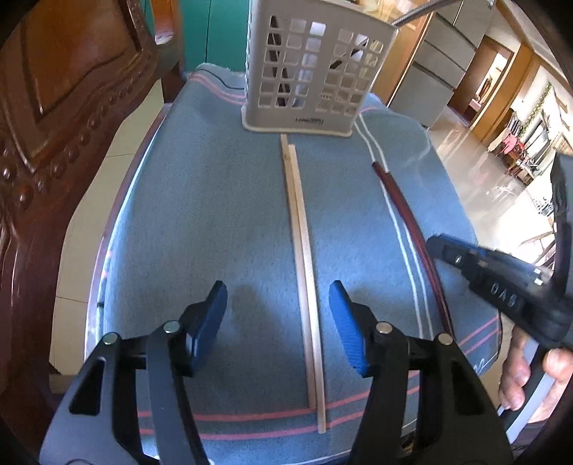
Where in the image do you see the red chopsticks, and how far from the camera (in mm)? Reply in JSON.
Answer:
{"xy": [405, 215], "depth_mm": 186}

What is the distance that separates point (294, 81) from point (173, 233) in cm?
15.6

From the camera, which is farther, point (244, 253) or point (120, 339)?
point (244, 253)

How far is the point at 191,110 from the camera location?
7.20 inches

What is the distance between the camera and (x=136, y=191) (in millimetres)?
129

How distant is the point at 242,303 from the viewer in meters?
0.126

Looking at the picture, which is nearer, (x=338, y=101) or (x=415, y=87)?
(x=338, y=101)

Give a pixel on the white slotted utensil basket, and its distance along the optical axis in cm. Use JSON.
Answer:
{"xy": [315, 75], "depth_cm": 15.4}

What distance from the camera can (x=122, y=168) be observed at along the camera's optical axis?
707 mm

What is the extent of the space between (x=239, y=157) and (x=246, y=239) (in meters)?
0.081

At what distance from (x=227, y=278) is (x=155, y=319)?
0.052 meters

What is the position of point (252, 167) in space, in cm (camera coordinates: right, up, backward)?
(-2.1, 5.5, -18.3)

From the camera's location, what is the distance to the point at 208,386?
96 millimetres

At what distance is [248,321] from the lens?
12.1 centimetres

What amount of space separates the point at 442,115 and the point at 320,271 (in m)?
3.327

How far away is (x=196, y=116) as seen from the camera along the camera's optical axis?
185 millimetres

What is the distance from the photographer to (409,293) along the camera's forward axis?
149mm

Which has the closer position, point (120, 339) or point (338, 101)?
point (120, 339)

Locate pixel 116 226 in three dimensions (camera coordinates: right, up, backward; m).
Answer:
(-0.105, 0.003, -0.117)
